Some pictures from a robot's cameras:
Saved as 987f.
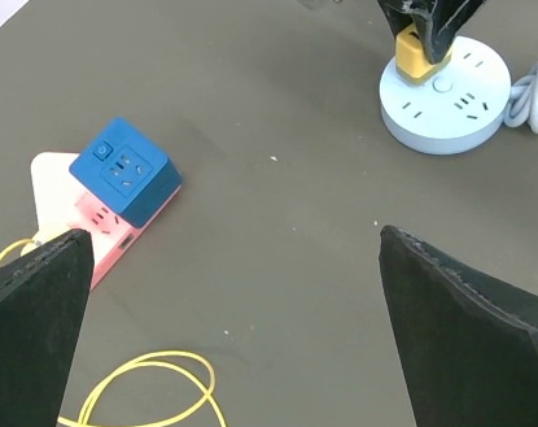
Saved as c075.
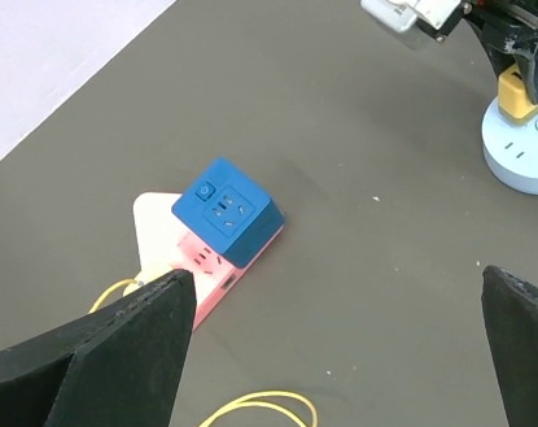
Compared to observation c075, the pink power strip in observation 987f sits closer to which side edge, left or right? left
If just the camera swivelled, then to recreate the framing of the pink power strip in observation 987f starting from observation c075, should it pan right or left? right
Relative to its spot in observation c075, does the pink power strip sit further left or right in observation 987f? left
